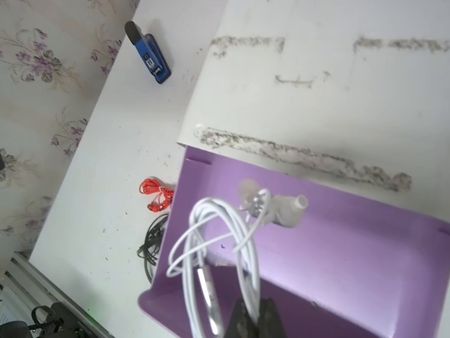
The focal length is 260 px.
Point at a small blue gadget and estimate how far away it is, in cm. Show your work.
Location: (144, 43)
Opposite edges: (130, 21), (167, 78)
Span in the image = √((167 − 130)² + (78 − 21)²) = 68 px
Actual span ≈ 15.3 cm
Depth = focal length × actual span ÷ span in the image = 260 × 15.3 ÷ 68 = 58.5 cm
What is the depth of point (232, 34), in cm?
20.4
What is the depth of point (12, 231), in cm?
61.2
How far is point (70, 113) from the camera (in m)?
0.669
